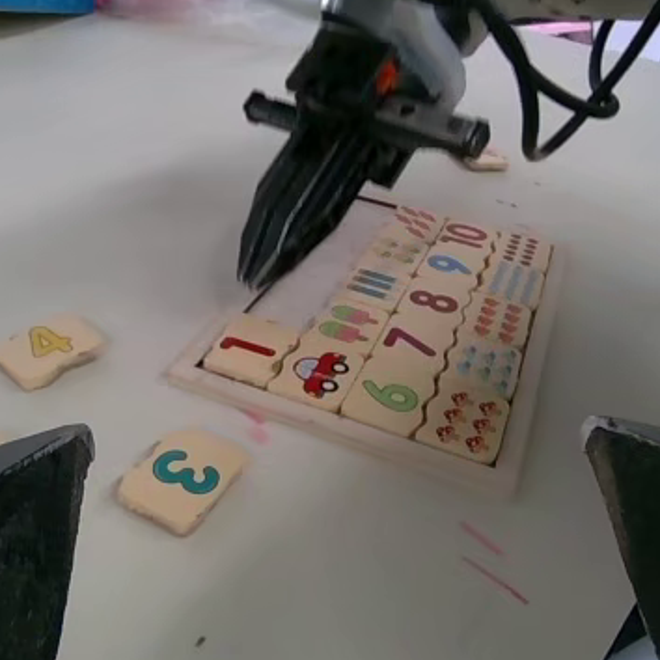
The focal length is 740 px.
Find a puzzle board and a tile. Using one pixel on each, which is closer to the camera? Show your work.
Puzzle board: pixel (398, 347), depth ≈ 29.2 cm
Tile: pixel (191, 465), depth ≈ 23.2 cm
Comparison: 23.2 < 29.2
Closer: tile
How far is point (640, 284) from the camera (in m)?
0.363
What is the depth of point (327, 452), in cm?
24.6
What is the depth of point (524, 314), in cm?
32.2
